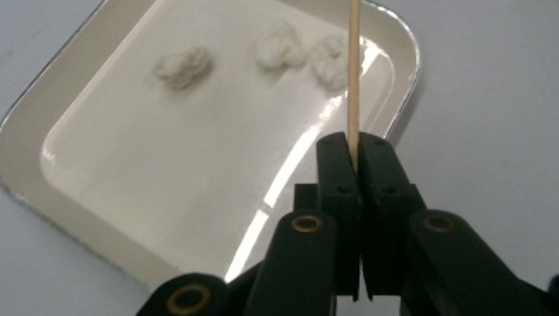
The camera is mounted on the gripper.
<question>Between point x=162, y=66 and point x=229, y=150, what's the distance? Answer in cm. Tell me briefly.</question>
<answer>About 4.8 centimetres, straight-line.</answer>
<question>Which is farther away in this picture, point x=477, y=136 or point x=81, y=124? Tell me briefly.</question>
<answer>It's point x=81, y=124.</answer>
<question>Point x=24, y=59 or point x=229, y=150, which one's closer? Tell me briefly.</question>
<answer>Going with point x=229, y=150.</answer>
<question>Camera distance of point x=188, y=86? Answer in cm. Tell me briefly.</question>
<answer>The depth is 18.1 centimetres.</answer>
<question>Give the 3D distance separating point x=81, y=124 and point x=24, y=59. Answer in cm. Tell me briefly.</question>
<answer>I get 5.5 centimetres.</answer>
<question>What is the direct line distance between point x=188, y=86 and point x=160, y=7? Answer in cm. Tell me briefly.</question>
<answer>It's about 5.1 centimetres.</answer>
